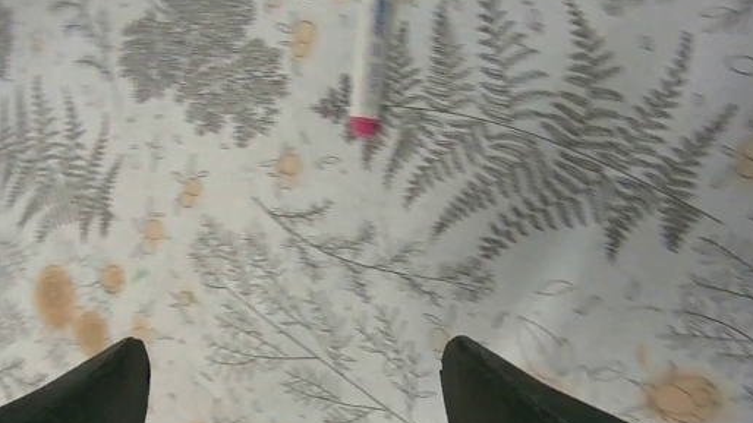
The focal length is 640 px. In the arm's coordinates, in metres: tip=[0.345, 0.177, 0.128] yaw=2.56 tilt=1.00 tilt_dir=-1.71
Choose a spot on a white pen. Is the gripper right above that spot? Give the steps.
White pen: at (380, 18)
Where the gripper would land: (472, 315)
Gap right in the image ≈ -0.035 m
Gap up in the image ≈ 0.122 m
Image right, in the arm's axes = (cos(yaw), sin(yaw)) = (cos(2.56), sin(2.56)) = (-0.836, 0.549)
Image up, in the arm's axes = (-sin(yaw), cos(yaw)) = (-0.549, -0.836)
Move = gap right × image right + gap up × image up = -0.035 × (-0.836, 0.549) + 0.122 × (-0.549, -0.836) = (-0.038, -0.121) m
Target = tip + move = (0.345, 0.177) + (-0.038, -0.121) = (0.307, 0.056) m
Length of the move = √((-0.038)² + (-0.121)²) = 0.127 m
Lined up (within 0.02 m)? 0.127 ≥ 0.02, so no
